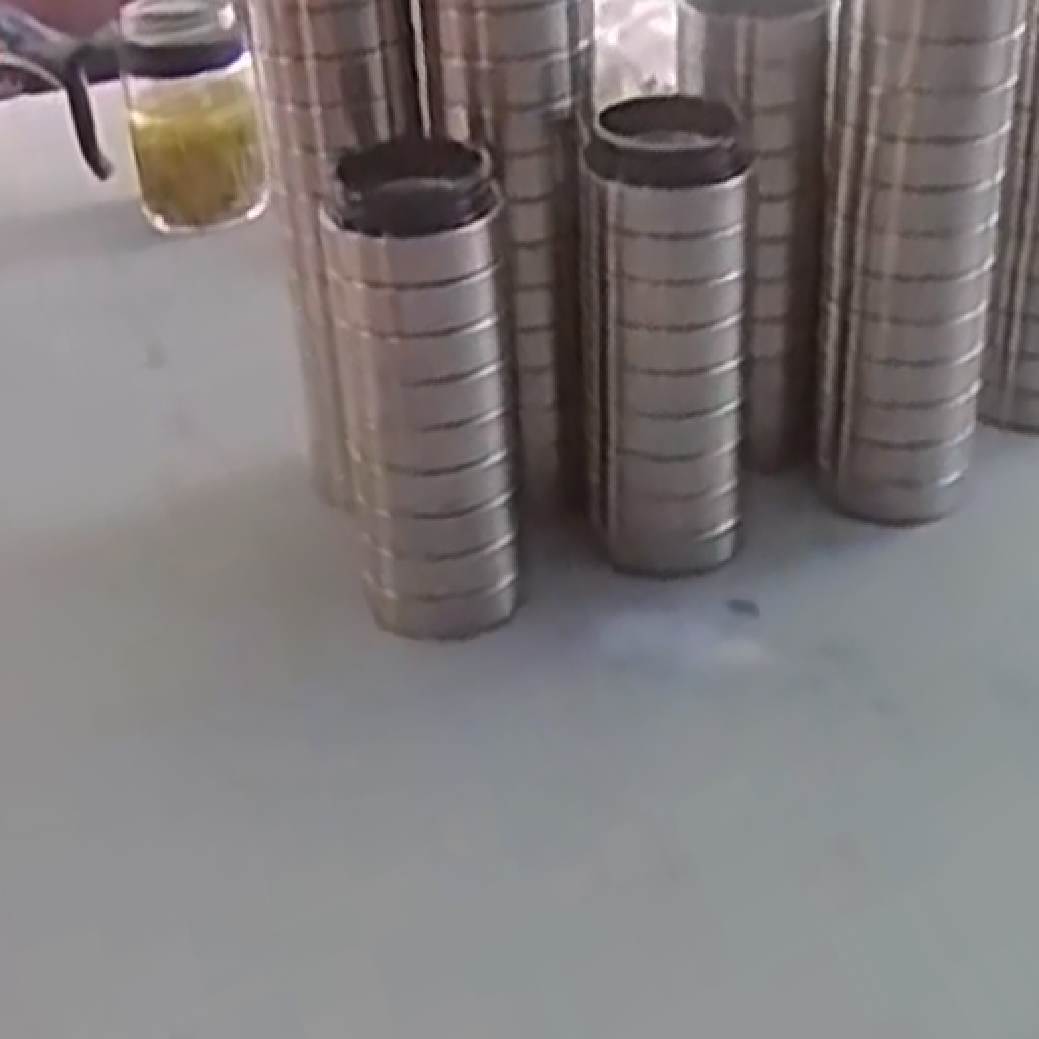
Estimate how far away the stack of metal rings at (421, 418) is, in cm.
59.9
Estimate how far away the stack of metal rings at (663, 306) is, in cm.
62.0
